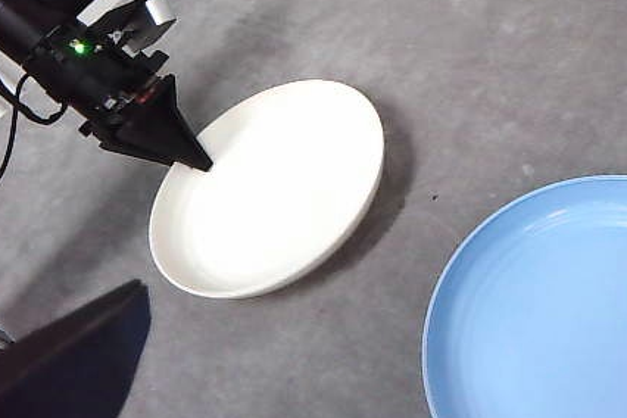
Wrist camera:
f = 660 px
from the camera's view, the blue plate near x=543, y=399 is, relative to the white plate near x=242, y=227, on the right.
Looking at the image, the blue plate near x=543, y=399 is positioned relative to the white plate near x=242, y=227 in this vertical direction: down.
